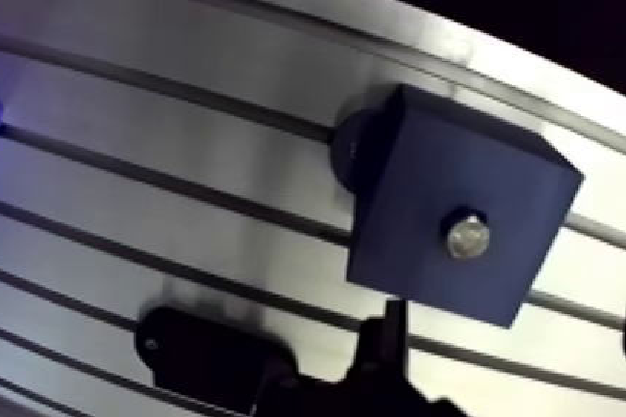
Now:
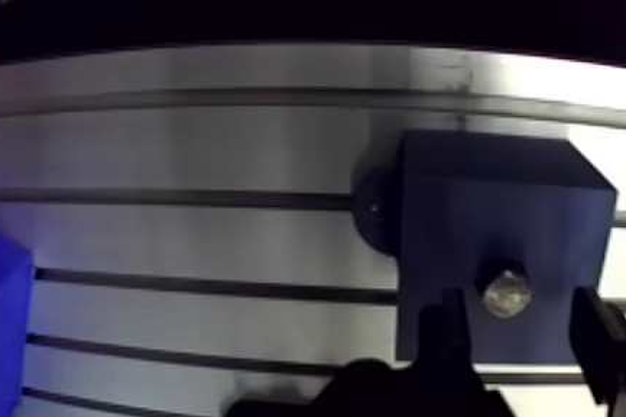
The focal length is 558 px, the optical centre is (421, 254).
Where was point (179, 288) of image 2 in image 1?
[137, 178]
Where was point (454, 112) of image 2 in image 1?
[448, 80]
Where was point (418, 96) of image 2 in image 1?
[421, 57]
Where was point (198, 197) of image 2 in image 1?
[186, 93]
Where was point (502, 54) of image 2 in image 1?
[506, 43]
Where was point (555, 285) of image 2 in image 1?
[508, 246]
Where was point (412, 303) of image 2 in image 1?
[377, 227]
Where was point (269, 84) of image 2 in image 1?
[290, 6]
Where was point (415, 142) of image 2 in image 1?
[411, 92]
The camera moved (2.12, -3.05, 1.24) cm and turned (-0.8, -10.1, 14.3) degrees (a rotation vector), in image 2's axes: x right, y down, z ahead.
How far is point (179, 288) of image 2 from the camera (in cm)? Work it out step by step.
Same point in image 1: (137, 178)
Lens distortion: too large to triangulate
Estimated depth ≈ 28.2 cm
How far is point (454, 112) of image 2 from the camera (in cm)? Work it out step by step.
Same point in image 1: (448, 80)
Lens distortion: too large to triangulate
Estimated depth ≈ 24.0 cm
